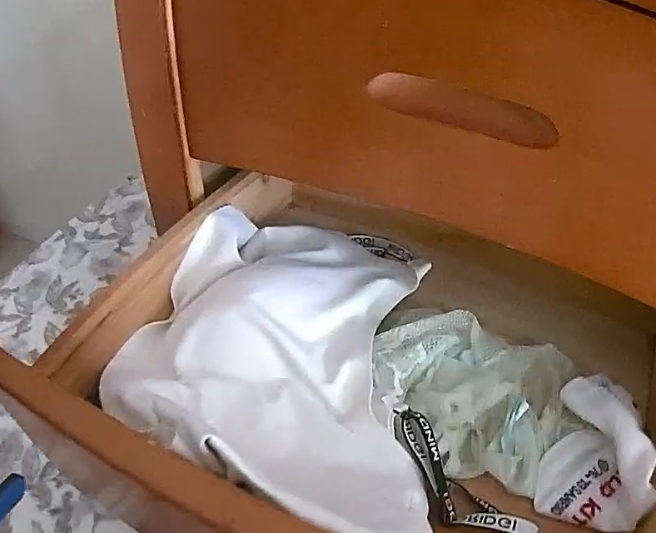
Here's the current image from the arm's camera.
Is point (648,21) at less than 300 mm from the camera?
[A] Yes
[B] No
A
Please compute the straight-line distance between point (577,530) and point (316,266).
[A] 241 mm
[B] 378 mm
A
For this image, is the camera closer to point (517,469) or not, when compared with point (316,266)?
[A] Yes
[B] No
A
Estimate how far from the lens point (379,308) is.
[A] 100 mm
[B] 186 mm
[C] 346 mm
C
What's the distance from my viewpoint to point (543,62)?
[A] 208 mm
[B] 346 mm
A
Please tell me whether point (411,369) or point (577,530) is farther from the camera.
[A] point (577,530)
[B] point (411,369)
B
